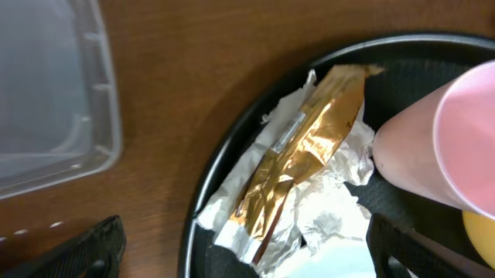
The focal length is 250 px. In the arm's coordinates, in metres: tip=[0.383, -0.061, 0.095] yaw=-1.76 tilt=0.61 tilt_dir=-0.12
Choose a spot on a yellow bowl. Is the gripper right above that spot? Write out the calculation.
Yellow bowl: pixel (478, 224)
Where the gripper would land: (250, 209)
Offset right in the picture ≈ 0.156 m
Offset up in the picture ≈ -0.012 m
Picture right, in the arm's axes = (cos(yaw), sin(yaw)) = (cos(-1.76), sin(-1.76)) = (-0.188, -0.982)
Picture up, in the arm's axes = (-sin(yaw), cos(yaw)) = (0.982, -0.188)
Move = offset right * picture right + offset up * picture up = 0.156 * (-0.188, -0.982) + (-0.012) * (0.982, -0.188) = (-0.041, -0.151) m
Target = tip + move = (0.383, -0.061) + (-0.041, -0.151) = (0.342, -0.212) m
Length of the move = sqrt((-0.041)^2 + (-0.151)^2) = 0.156 m
Lined up (within 0.02 m)? 0.156 >= 0.02, so no
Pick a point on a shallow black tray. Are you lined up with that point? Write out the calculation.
Shallow black tray: pixel (425, 59)
Where the gripper would land: (250, 209)
Offset right in the picture ≈ 0.143 m
Offset up in the picture ≈ 0.118 m
Picture right, in the arm's axes = (cos(yaw), sin(yaw)) = (cos(-1.76), sin(-1.76)) = (-0.188, -0.982)
Picture up, in the arm's axes = (-sin(yaw), cos(yaw)) = (0.982, -0.188)
Move = offset right * picture right + offset up * picture up = 0.143 * (-0.188, -0.982) + 0.118 * (0.982, -0.188) = (0.089, -0.163) m
Target = tip + move = (0.383, -0.061) + (0.089, -0.163) = (0.472, -0.224) m
Length of the move = sqrt(0.089^2 + (-0.163)^2) = 0.186 m
Lined up (within 0.02 m)? 0.186 >= 0.02, so no
